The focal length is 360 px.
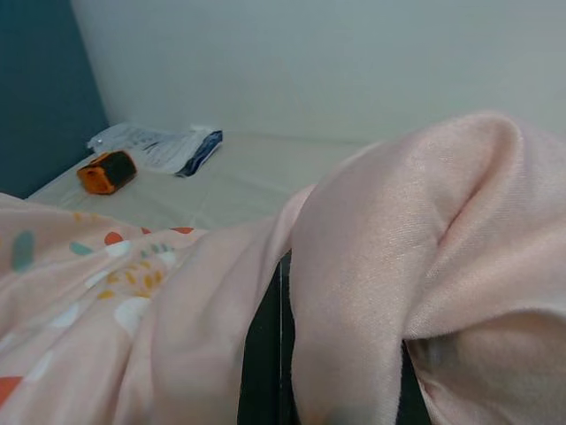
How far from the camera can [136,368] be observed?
110 mm

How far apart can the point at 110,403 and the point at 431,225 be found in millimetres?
104

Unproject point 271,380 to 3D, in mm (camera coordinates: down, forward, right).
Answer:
(30, 63, -2)

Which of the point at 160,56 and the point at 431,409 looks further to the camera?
the point at 160,56

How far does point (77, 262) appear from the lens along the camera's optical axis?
160 millimetres

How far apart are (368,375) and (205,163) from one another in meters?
0.774

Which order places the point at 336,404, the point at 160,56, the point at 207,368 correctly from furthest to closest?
the point at 160,56 > the point at 207,368 > the point at 336,404

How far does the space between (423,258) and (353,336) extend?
2.0cm

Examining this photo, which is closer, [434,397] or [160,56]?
[434,397]

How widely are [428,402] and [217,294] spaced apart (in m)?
0.068

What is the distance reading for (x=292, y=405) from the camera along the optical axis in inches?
2.46

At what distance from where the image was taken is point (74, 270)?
0.515 ft

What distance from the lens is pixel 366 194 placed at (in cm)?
7.0

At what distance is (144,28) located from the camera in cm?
81.2

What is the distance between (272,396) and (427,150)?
0.054 metres

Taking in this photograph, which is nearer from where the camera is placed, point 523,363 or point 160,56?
point 523,363

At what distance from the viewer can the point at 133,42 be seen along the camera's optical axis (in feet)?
2.728

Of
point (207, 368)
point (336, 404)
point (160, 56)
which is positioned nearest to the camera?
point (336, 404)

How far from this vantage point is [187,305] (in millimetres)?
123

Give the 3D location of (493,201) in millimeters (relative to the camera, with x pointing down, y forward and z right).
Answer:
(-1, 70, 41)

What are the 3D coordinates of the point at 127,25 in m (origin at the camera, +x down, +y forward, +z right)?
(-0.418, 0.815, -0.361)

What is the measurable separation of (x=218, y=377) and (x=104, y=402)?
0.040 metres

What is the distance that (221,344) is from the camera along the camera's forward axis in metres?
0.100
